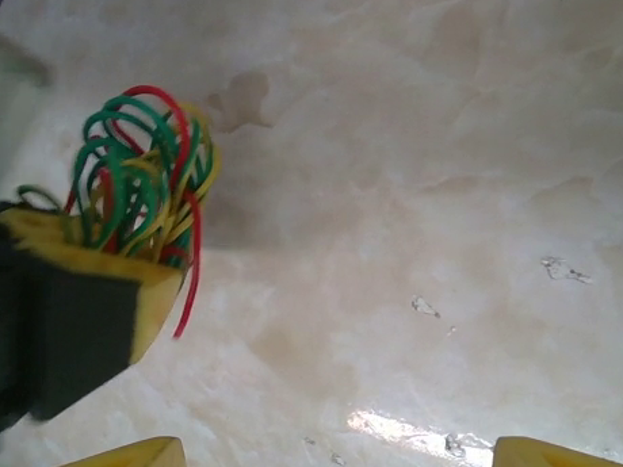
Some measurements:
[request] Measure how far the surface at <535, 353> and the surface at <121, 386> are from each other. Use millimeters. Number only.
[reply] 241
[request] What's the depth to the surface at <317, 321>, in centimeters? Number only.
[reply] 23.1
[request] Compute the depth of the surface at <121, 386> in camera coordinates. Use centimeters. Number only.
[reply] 31.7
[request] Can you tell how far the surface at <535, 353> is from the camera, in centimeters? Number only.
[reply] 17.7
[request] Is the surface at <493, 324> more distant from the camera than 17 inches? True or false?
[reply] false
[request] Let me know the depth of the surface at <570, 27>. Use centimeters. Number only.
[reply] 17.0
